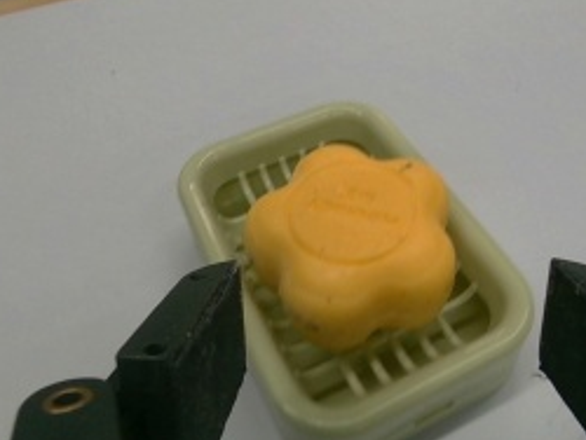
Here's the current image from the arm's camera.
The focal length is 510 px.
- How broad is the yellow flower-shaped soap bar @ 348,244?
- ~6 cm
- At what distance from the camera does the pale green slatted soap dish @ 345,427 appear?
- ~13 cm
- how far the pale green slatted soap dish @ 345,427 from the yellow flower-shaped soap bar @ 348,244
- ~5 cm
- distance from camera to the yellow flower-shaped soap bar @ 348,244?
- ~14 cm
